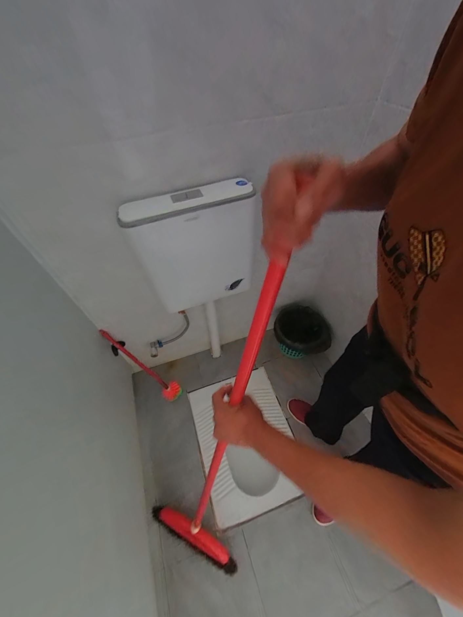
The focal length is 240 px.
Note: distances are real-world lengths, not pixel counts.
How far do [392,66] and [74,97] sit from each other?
2.501 ft

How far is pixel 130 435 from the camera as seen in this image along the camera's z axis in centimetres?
125.8

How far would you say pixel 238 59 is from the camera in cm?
49.7

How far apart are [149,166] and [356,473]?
2.621ft

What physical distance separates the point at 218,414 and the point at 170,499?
0.940m

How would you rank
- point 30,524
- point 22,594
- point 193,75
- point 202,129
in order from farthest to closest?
point 30,524 > point 22,594 > point 202,129 > point 193,75

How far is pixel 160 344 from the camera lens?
1.189 m

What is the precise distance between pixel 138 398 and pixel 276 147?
1.350 metres

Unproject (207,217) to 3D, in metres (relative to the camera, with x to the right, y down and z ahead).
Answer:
(-0.066, -0.248, 0.640)

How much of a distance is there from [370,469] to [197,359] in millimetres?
1193

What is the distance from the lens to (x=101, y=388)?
4.301 ft

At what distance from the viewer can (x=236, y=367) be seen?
4.595 feet

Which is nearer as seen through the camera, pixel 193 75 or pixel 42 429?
pixel 193 75

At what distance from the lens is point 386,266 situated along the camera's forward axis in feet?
0.828

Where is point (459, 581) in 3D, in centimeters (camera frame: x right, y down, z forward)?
(16.7, 20.0, 17.3)

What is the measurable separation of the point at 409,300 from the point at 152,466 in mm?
1327

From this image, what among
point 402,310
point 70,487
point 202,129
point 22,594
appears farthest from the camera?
point 70,487

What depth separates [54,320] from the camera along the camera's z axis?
3.621ft

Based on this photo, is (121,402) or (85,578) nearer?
(85,578)

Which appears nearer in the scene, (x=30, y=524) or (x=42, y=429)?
(x=30, y=524)

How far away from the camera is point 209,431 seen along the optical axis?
46.73 inches

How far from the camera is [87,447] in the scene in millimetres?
1191

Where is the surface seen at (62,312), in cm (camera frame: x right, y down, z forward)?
(-79.4, 1.9, 111.0)
